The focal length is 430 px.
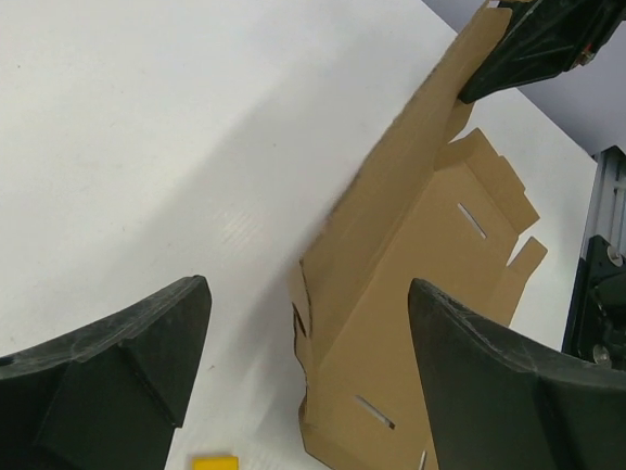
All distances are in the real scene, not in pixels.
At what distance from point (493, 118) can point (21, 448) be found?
0.625 meters

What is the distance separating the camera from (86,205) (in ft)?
1.023

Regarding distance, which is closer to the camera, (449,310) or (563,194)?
(449,310)

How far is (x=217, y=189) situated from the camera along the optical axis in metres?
0.362

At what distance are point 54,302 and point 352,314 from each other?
21.9 centimetres

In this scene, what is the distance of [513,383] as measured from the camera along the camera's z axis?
0.217 ft

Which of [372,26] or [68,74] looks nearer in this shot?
[68,74]

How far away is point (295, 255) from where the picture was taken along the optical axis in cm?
36.8

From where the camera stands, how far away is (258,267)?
350 millimetres

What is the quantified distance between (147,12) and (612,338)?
24.42 inches

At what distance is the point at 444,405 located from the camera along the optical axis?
0.104 meters

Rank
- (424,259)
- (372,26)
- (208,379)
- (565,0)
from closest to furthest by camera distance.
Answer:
(565,0), (208,379), (424,259), (372,26)

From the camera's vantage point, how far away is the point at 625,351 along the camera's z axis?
497 mm

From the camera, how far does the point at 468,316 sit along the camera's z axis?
10.3 centimetres

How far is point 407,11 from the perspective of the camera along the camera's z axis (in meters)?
0.596

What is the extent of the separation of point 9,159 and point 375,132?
1.104ft

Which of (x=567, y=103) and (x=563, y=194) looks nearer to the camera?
(x=563, y=194)

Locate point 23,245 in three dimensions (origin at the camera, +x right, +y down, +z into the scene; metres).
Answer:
(-0.194, 0.007, 0.284)

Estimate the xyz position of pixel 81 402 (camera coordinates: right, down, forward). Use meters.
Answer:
(-0.040, 0.029, 0.074)

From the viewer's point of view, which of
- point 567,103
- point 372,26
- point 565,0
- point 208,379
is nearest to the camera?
point 565,0

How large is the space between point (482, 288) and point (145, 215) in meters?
0.333

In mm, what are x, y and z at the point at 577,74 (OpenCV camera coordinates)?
(396, -240, 622)

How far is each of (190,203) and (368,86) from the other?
0.267 meters
